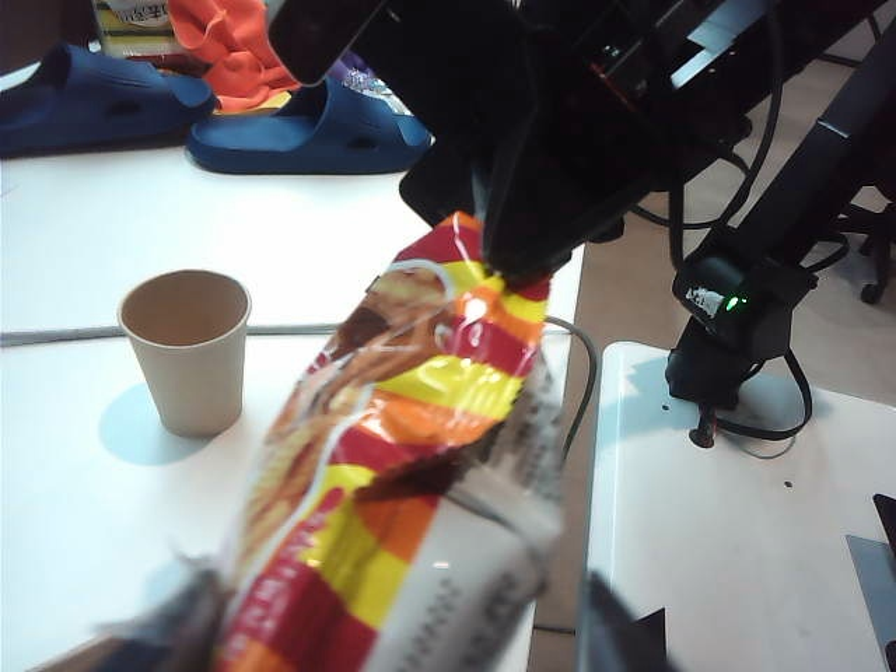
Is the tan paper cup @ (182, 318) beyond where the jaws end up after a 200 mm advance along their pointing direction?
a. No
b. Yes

b

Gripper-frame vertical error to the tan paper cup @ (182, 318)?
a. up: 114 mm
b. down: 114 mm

b

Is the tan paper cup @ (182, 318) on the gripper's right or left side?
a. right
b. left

b

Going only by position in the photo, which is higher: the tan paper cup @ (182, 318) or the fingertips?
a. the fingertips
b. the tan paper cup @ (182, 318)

b

